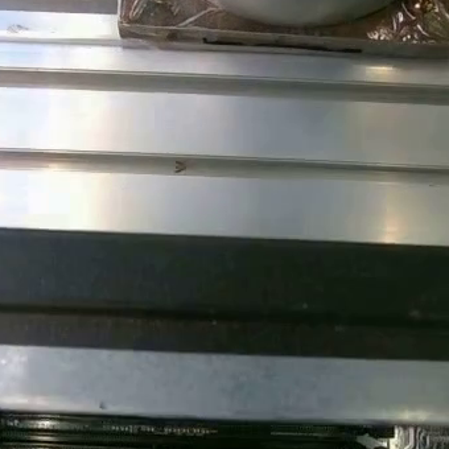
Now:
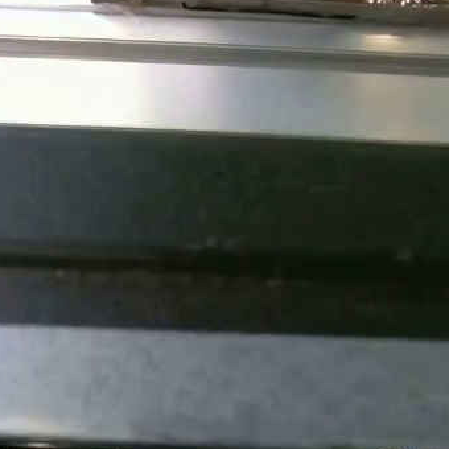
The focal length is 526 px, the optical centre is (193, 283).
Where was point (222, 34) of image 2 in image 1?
[238, 67]
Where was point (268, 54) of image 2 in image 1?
[282, 85]
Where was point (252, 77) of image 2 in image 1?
[268, 105]
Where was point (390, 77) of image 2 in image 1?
[392, 105]
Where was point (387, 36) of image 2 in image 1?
[390, 67]
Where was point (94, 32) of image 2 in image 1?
[122, 65]
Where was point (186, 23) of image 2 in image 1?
[206, 56]
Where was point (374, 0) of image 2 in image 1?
[378, 36]
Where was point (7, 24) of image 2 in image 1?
[43, 58]
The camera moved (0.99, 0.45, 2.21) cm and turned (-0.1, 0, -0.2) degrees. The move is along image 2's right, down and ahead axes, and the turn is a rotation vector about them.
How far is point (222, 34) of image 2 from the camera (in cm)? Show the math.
Match in image 1: (238, 67)
Lens distortion: small
With the camera's turn undone = (238, 67) rotated by (0.1, 0, 0.2) degrees = (239, 66)
Parallax in y = 66 - 34 = 32 px
Pixels from centre = 66 - 283 = -217 px
Depth = (focal length * move down - pixels from centre * move ahead) / parallax = (526 * 0.45 - (-217) * 2.21) / 32 = (236.7 - (-479.57)) / 32 = 716.27 / 32 = 22.4 cm
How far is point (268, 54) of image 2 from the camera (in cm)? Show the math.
Match in image 1: (282, 85)
Lens distortion: small
With the camera's turn undone = (282, 85) rotated by (0.1, 0, 0.2) degrees = (283, 84)
Parallax in y = 84 - 54 = 30 px
Pixels from centre = 84 - 283 = -199 px
Depth = (focal length * move down - pixels from centre * move ahead) / parallax = (526 * 0.45 - (-199) * 2.21) / 30 = (236.7 - (-439.79)) / 30 = 676.49 / 30 = 22.5 cm
